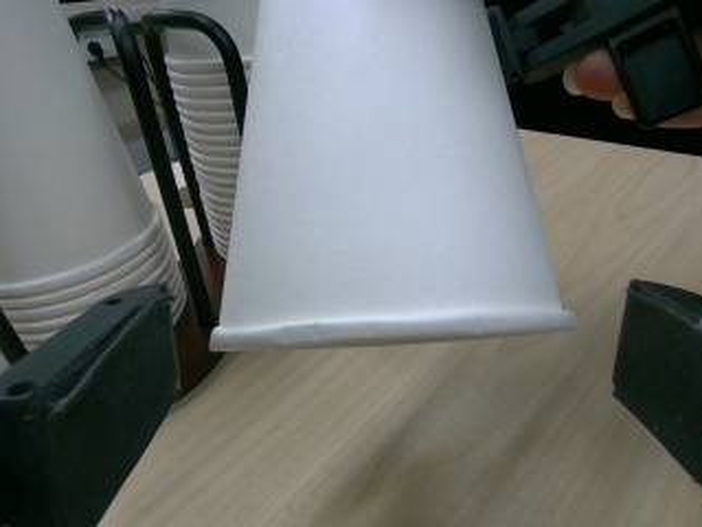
How far does the camera sit from the point at (380, 468)? Answer in inches.
6.1
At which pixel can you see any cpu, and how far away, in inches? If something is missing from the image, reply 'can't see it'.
can't see it
Where in the image do you see any cup, and how far from the camera (in inches)? If something is missing from the image, reply 'can't see it'.
(387, 165), 3.4 in
Can you tell how far the point at (336, 473) is from the camera? Answer in inches.
6.0
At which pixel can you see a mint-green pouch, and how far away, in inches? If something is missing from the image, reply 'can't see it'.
can't see it
